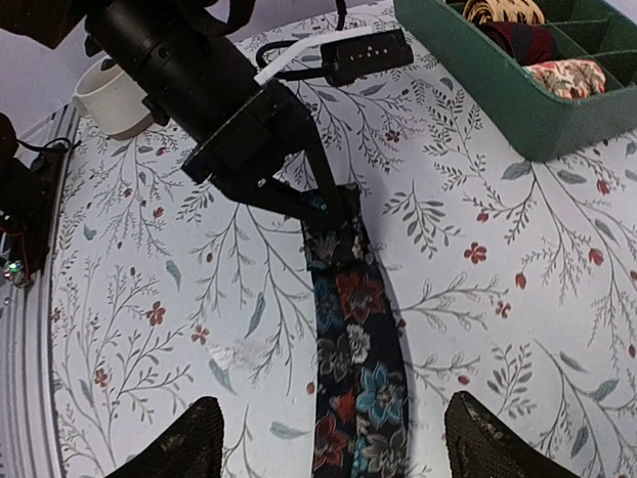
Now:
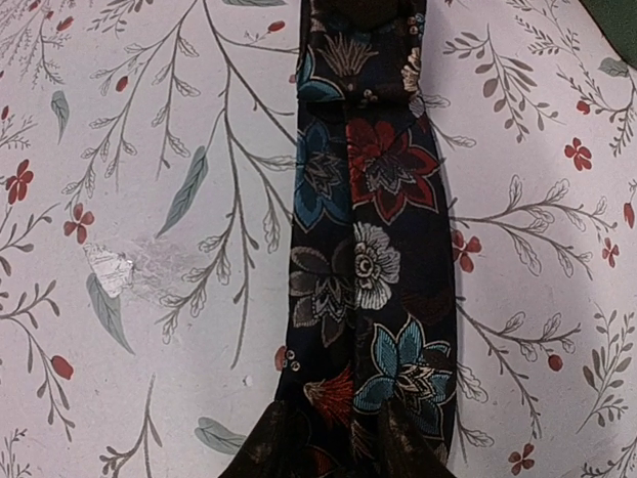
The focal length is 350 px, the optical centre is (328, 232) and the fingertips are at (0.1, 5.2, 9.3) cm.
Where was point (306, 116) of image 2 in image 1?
[315, 276]
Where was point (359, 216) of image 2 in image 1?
[349, 322]
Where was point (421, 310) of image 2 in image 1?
[383, 359]
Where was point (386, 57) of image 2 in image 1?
[344, 243]
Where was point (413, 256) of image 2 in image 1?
[376, 335]
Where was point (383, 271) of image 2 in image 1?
[363, 344]
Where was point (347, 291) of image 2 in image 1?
[345, 355]
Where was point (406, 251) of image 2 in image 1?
[372, 333]
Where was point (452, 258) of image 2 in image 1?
[396, 333]
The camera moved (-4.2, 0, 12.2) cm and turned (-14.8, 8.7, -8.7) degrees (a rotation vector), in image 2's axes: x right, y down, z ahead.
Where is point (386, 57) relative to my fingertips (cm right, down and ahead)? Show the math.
Same point in image 1: (344, 243)
Lens distortion: large, but it mostly cancels out here
With the camera's turn undone = (344, 243) rotated by (14.8, -8.7, 8.7) degrees = (295, 149)
Disparity in y = 149 − 57 = 92 px
Pixels from centre = 149 − 232 = -83 px
Depth = (focal length × move down − pixels from centre × move ahead) / disparity = (350 × 0 − (-83) × 12.2) / 92 = (0 − (-1012.6)) / 92 = 1012.6 / 92 = 11.0 cm
Right of the camera ≈ 2.0 cm
Down from the camera ≈ -6.1 cm
Offset = (right, down, depth) − fingertips = (2.0, -6.1, 11.0) − (0.1, 5.2, 9.3) = (1.9, -11.3, 1.7) cm
Between the fingers? no
